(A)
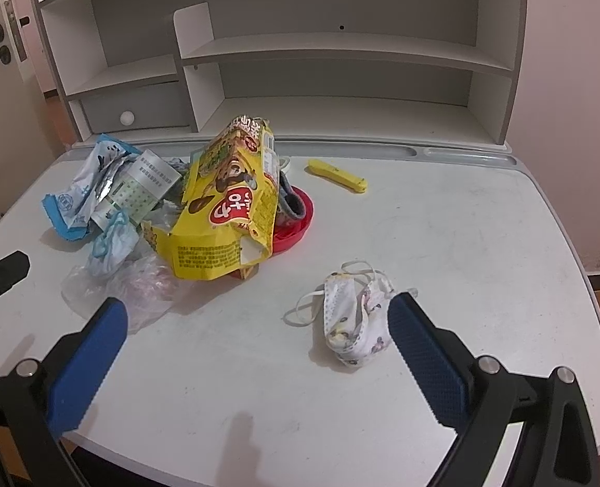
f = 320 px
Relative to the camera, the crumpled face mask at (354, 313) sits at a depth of 0.22 m.
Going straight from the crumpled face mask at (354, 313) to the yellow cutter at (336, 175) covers 0.18 m.
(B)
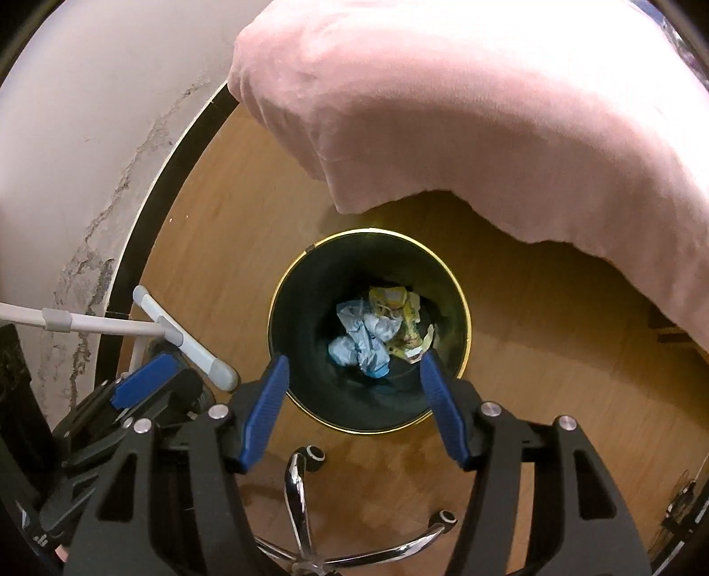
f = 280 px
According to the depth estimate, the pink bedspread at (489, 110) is 0.15 m from the camera.
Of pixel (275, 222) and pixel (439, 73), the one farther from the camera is pixel (275, 222).
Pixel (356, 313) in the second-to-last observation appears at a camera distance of 0.22 m.
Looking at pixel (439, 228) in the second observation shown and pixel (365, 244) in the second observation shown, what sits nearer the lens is pixel (365, 244) in the second observation shown.
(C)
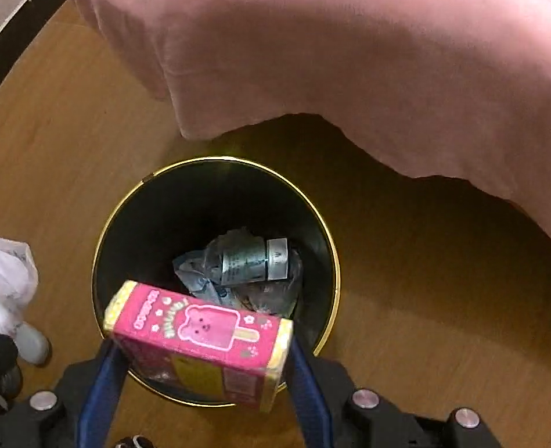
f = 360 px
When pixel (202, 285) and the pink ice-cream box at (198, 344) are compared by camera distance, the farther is pixel (202, 285).
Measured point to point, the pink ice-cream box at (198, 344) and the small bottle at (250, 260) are 0.41 m apart.
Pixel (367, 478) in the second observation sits 0.50 m from the camera.
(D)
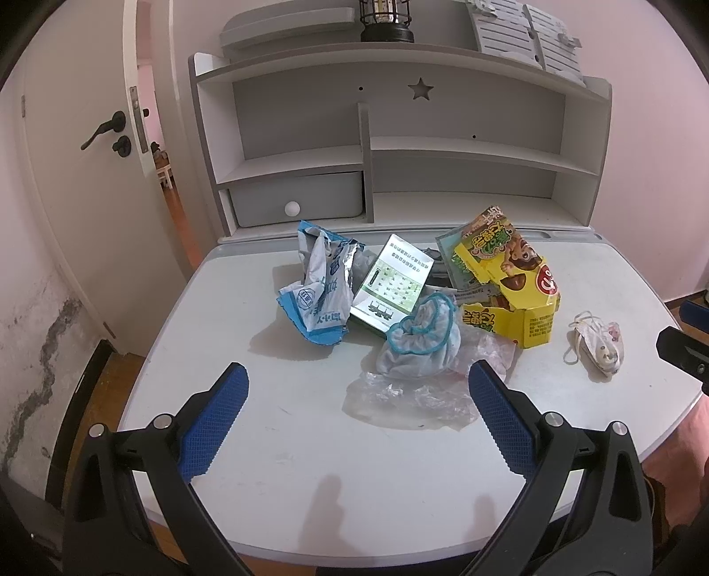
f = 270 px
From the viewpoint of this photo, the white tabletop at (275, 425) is 0.19 m away.
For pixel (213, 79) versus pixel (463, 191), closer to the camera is pixel (213, 79).
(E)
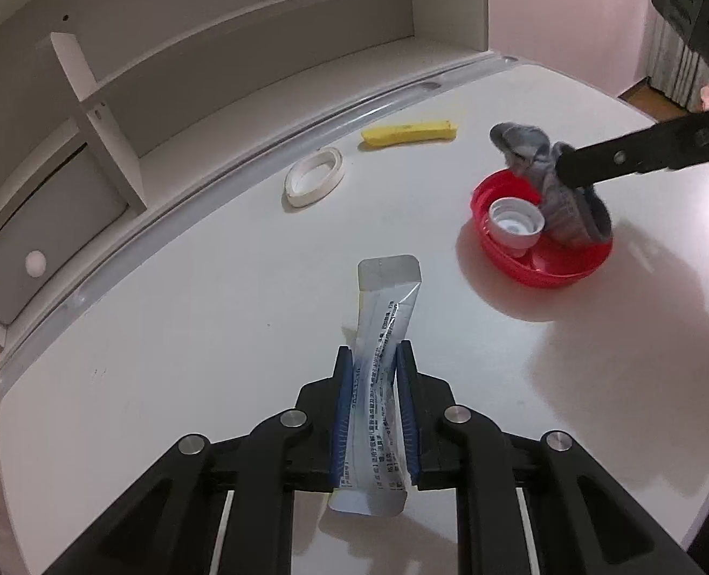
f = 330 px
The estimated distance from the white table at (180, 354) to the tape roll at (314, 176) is 0.15 m.
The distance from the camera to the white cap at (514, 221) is 0.16 m.
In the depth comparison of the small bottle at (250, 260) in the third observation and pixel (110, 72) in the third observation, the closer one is the small bottle at (250, 260) in the third observation.
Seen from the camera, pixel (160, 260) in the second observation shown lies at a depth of 0.73 m.
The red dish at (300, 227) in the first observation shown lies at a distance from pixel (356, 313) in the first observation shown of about 0.10 m.
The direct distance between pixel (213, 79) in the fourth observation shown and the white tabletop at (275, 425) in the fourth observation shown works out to 0.47 m.
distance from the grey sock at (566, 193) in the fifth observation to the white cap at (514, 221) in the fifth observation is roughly 0.03 m
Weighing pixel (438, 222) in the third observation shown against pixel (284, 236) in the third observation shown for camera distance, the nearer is pixel (284, 236) in the third observation shown.
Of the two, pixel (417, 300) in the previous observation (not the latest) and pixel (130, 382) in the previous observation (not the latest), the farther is pixel (130, 382) in the previous observation (not the latest).
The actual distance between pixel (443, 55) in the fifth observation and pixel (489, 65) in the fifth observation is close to 0.07 m.
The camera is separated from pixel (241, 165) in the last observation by 0.27 m.
